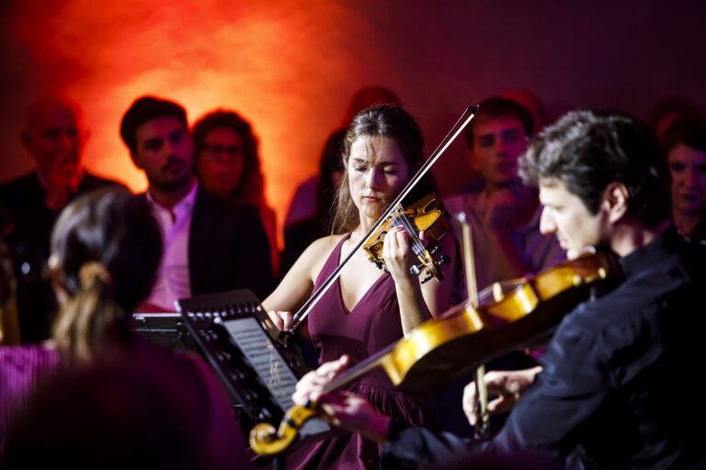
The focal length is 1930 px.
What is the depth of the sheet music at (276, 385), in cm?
448.4
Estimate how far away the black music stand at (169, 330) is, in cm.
554.7
